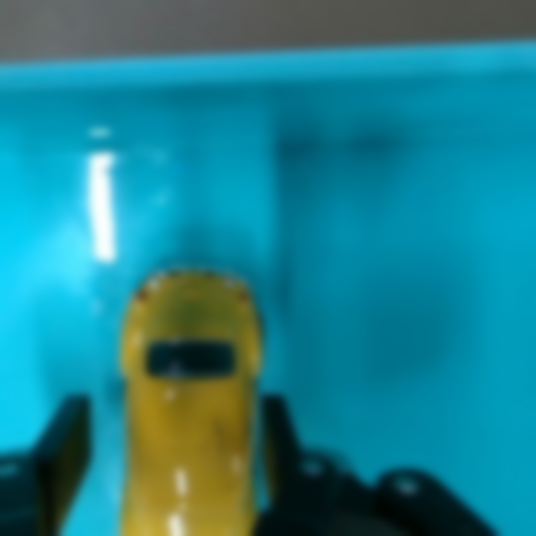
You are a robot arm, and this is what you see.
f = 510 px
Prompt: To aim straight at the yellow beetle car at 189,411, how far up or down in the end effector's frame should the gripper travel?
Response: Just 1.4 cm up.

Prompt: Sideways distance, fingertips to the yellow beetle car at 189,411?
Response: Looks like 0.6 cm to the right.

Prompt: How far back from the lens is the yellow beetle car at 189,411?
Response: The camera is 13.8 cm from the yellow beetle car at 189,411.

